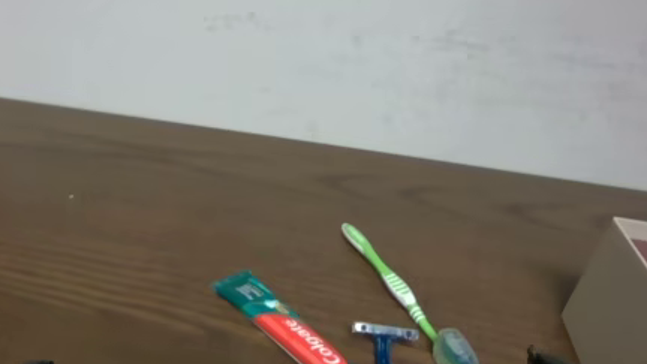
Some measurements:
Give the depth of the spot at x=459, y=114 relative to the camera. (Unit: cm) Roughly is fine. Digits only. 61
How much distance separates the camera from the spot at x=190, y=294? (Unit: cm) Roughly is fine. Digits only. 35
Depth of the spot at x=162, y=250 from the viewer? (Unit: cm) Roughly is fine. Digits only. 39
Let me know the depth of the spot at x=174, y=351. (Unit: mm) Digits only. 301
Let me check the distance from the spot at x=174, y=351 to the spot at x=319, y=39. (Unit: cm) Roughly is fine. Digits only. 40
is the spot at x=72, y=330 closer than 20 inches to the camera Yes.
